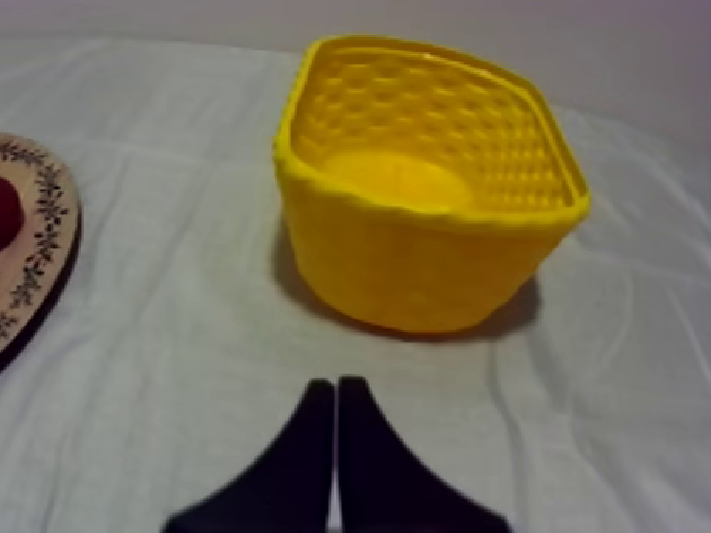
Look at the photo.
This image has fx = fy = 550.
Q: Please tell me the depth of the spot at x=490, y=142 as seen from the camera. In inches, please. Number only.
A: 17.1
Q: How far away does the spot at x=701, y=462 sit from the point where this was shot, in inches? Number only.
A: 11.8
Q: How far away from the viewer does the spot at x=667, y=442 sit, in inches? Number only.
A: 12.1
Q: If you measured from the camera, how much farther would the spot at x=704, y=374 be than the spot at x=554, y=452, in inches? Number only.
A: 2.4
Q: How far from the camera would you say the spot at x=372, y=94 is, in inches? Number only.
A: 17.1
Q: the depth at the spot at x=664, y=133, in inches? Number only.
A: 25.1
